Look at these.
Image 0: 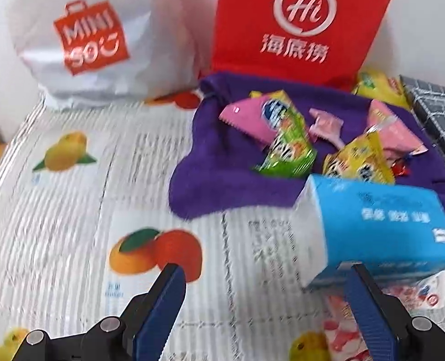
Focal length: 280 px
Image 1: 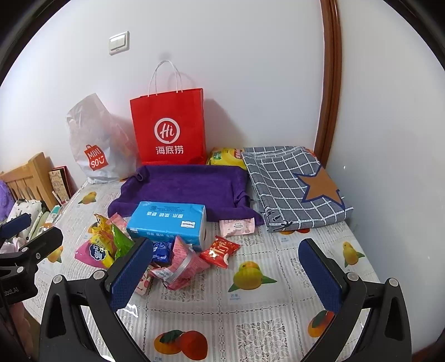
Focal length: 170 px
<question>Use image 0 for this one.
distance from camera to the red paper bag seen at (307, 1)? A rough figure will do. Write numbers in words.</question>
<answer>thirty centimetres</answer>
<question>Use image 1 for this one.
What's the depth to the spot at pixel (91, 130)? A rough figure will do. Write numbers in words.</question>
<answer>thirty-eight centimetres</answer>
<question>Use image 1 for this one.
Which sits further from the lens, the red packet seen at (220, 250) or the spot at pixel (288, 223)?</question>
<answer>the spot at pixel (288, 223)</answer>
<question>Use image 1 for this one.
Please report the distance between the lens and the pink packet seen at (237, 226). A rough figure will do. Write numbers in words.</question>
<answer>thirty-six centimetres</answer>
